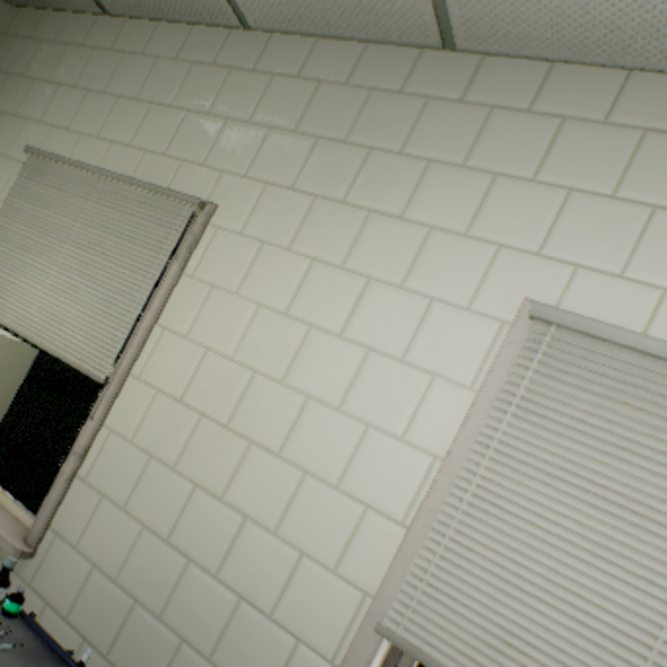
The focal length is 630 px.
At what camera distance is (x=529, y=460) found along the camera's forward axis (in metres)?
1.99

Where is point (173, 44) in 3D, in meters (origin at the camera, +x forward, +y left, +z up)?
(3.20, 0.84, 1.48)

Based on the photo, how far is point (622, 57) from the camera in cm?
230

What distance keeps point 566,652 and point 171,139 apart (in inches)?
102

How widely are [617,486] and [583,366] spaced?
358mm

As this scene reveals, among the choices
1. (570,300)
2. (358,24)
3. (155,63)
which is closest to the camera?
(570,300)

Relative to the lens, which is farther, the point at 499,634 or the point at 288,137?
the point at 288,137

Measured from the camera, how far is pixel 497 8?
231 cm

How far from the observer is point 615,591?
1817 millimetres

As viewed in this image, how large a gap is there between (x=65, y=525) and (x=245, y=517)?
855 millimetres

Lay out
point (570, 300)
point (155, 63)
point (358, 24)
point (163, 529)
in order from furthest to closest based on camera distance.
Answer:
point (155, 63) > point (358, 24) > point (163, 529) > point (570, 300)

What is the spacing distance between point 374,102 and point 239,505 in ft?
5.56

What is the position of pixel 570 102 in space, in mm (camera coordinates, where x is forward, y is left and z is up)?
(2392, -781, 786)

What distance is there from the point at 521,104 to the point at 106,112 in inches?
80.1

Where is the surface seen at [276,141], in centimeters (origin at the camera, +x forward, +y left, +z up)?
(277, 27, 83)

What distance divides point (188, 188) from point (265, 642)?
194 centimetres

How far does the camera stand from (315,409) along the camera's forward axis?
7.54ft

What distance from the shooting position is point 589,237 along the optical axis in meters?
2.21

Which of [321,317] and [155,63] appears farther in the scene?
[155,63]

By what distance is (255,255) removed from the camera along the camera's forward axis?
2608 mm

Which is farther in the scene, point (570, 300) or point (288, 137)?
point (288, 137)

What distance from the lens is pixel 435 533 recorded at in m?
2.00

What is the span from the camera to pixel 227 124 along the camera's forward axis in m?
2.90
